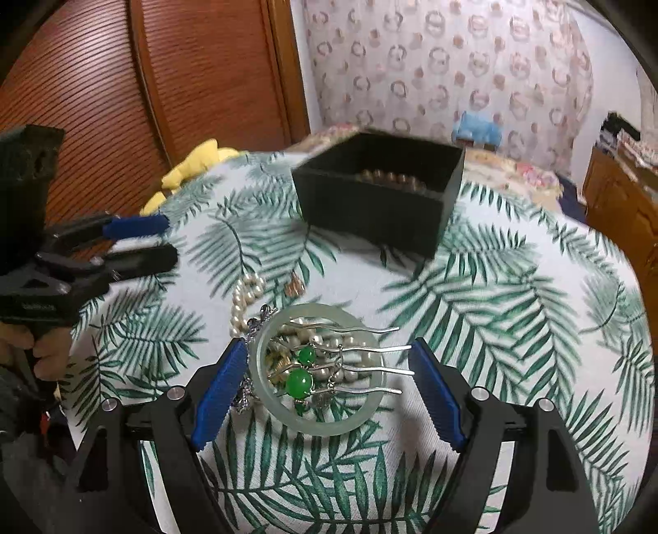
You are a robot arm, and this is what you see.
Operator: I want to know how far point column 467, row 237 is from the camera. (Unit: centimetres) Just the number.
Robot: 19.8
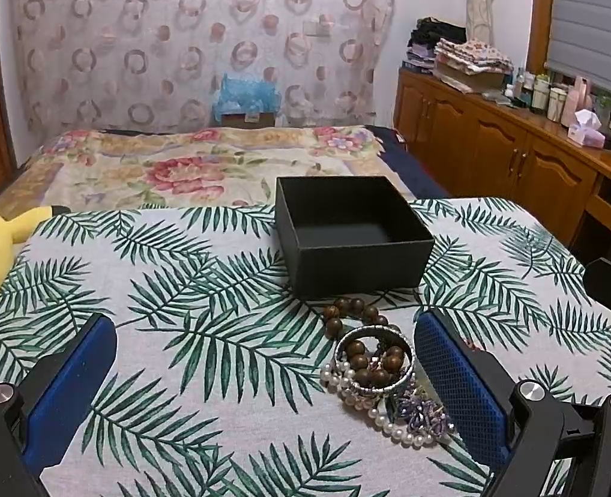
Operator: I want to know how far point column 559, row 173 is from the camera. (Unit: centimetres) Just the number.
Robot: 113.9
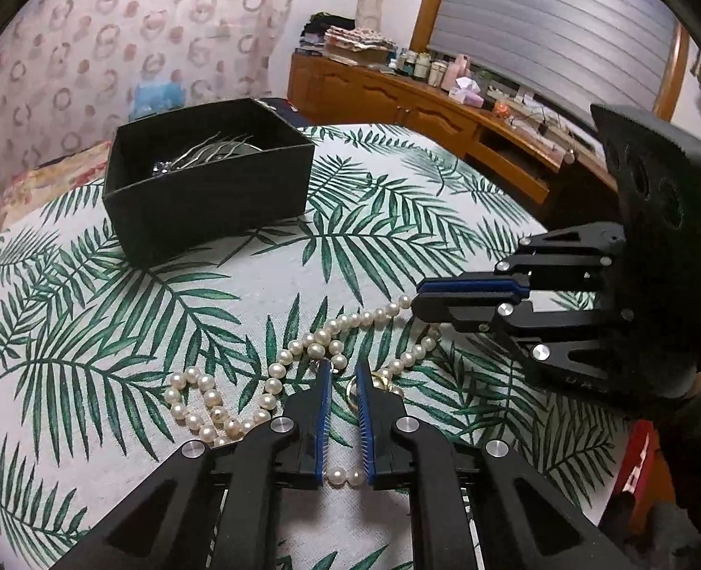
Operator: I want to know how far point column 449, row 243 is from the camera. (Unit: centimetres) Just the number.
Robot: 22.1
